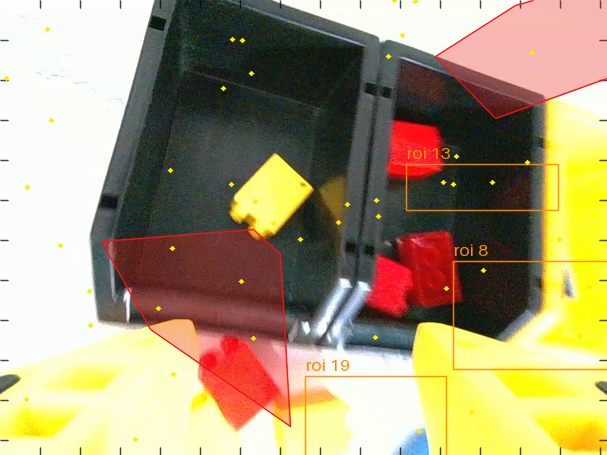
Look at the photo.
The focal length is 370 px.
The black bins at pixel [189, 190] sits 17.4 cm from the gripper's fingertips.
